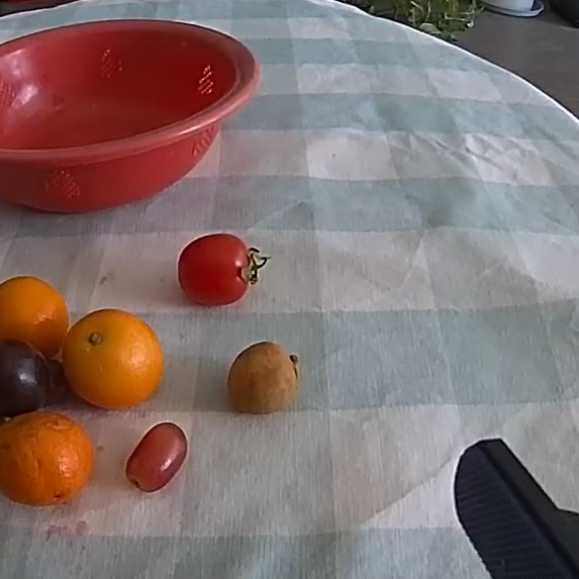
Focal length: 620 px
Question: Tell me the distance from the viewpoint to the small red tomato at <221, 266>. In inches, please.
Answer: 10.5 in.

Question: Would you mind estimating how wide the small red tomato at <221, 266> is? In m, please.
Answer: 0.033 m.

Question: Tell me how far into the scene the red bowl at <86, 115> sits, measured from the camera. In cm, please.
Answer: 41.4 cm.

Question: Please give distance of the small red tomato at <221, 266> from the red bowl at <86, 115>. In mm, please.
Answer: 201 mm.

